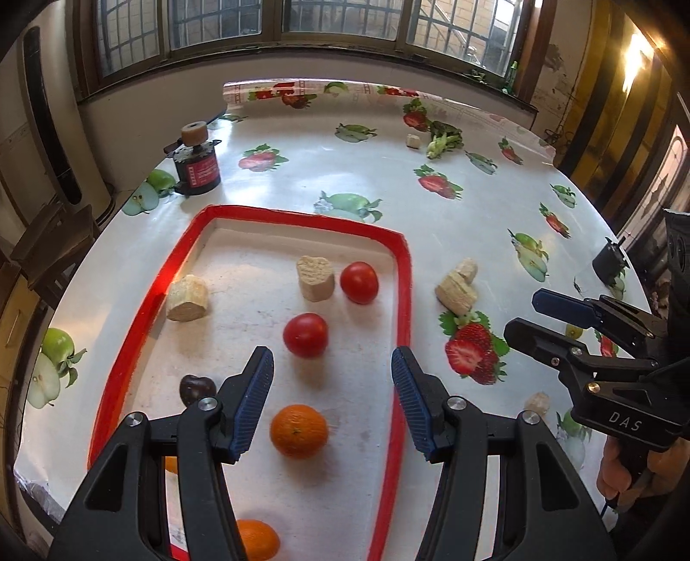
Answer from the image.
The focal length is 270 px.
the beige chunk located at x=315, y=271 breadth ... 26 millimetres
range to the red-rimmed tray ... 138 millimetres
